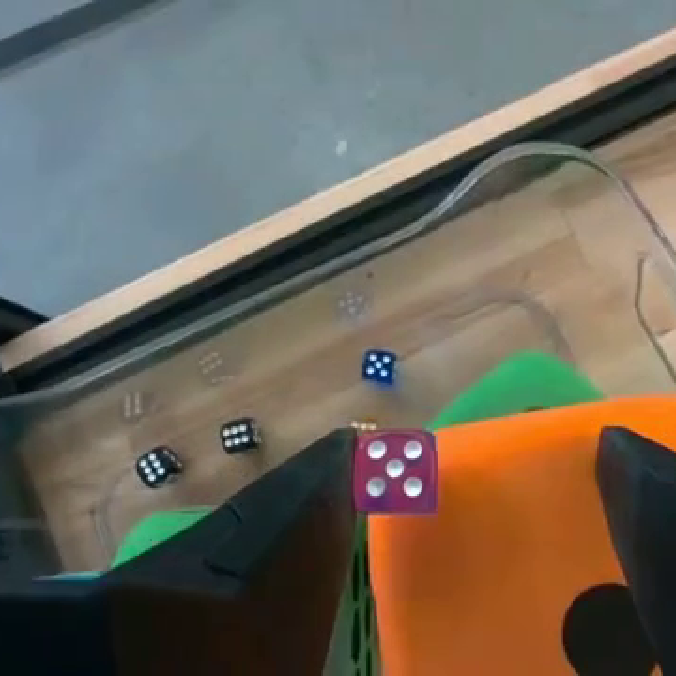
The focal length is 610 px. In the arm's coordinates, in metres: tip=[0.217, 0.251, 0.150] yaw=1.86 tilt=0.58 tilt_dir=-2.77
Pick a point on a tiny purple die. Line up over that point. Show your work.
Tiny purple die: pixel (395, 468)
Spot straight below the gripper: (483, 449)
Gap right in the image: about -0.015 m
Gap up in the image: about -0.004 m
Image right, in the arm's axes = (cos(yaw), sin(yaw)) = (cos(1.86), sin(1.86)) = (-0.285, 0.958)
Image up, in the arm's axes = (-sin(yaw), cos(yaw)) = (-0.958, -0.285)
Move = gap right * image right + gap up * image up = -0.015 * (-0.285, 0.958) + (-0.004) * (-0.958, -0.285) = (0.008, -0.013) m
Goal = tip + move = (0.217, 0.251) + (0.008, -0.013) = (0.225, 0.238) m
Distance to move = sqrt(0.008^2 + (-0.013)^2) = 0.015 m
Already lined up (within 0.02 m)? 0.015 < 0.02, so yes
